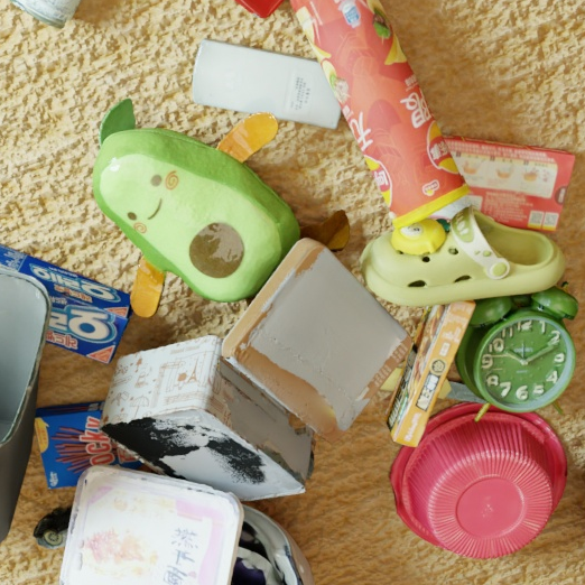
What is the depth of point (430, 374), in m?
0.99
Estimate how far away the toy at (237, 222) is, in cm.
92.7
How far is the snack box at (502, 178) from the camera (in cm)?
96.0
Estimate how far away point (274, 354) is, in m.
0.88
